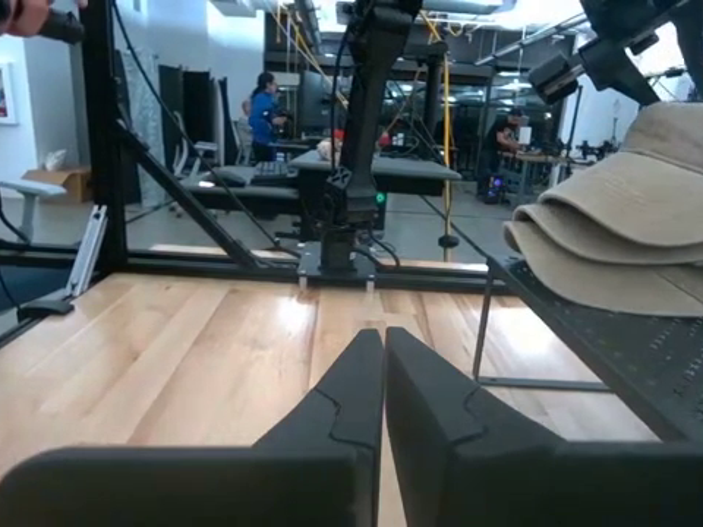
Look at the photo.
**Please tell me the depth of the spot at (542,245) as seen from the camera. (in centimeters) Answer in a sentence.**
Along the camera's viewing axis, the spot at (542,245) is 37.5 centimeters out.

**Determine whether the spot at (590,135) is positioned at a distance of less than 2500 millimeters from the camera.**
No

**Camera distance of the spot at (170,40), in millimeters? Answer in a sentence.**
The depth of the spot at (170,40) is 4521 millimeters.

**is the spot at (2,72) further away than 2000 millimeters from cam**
Yes

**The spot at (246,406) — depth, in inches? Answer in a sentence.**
The z-distance from the camera to the spot at (246,406) is 17.1 inches.

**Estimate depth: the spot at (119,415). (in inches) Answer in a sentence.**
The spot at (119,415) lies at roughly 16.0 inches from the camera.

